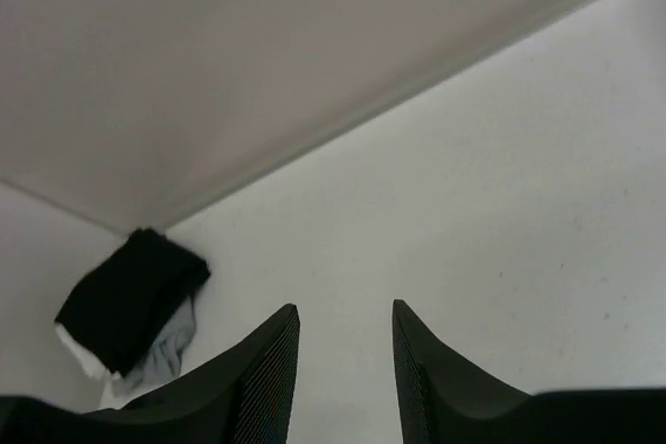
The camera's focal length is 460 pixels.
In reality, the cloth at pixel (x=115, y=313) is 7.7 inches wide.
